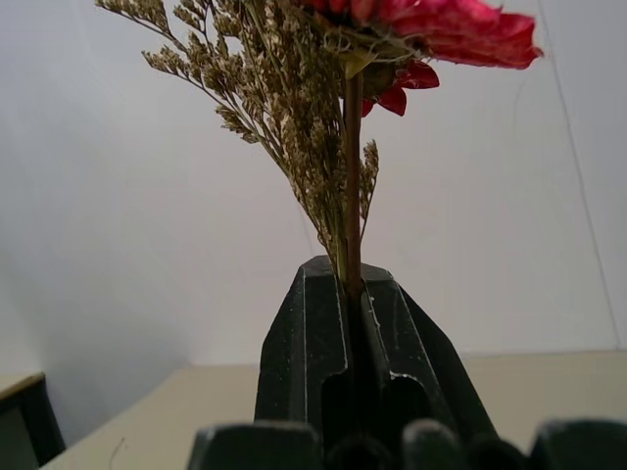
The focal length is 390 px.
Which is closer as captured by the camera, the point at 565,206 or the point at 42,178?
the point at 565,206

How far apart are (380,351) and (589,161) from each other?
0.486m

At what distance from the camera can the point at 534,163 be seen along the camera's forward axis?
1.485 ft

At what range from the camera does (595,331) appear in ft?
1.508

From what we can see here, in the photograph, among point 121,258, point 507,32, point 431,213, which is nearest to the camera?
point 507,32

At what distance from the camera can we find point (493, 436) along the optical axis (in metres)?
0.051

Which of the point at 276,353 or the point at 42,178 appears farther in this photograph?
the point at 42,178

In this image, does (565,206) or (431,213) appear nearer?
(565,206)

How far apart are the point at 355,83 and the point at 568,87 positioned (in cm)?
46.0

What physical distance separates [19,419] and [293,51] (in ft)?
3.891

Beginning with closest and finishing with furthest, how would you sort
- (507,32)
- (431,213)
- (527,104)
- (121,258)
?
(507,32) → (527,104) → (431,213) → (121,258)

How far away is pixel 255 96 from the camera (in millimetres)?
91

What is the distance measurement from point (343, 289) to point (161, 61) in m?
0.081

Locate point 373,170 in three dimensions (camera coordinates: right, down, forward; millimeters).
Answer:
(16, -16, 97)

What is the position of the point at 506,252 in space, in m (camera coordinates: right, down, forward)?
(0.249, 0.022, 0.485)

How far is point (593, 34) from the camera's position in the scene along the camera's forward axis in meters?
0.405

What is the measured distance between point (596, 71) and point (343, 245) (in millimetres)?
478

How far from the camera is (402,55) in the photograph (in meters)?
0.077

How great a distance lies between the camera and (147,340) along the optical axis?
0.846 meters

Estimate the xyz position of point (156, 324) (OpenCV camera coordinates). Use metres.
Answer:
(-0.328, 0.194, 0.827)

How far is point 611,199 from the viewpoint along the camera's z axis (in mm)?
426

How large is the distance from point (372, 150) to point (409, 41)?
0.034 m

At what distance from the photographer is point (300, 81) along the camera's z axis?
8.3 cm
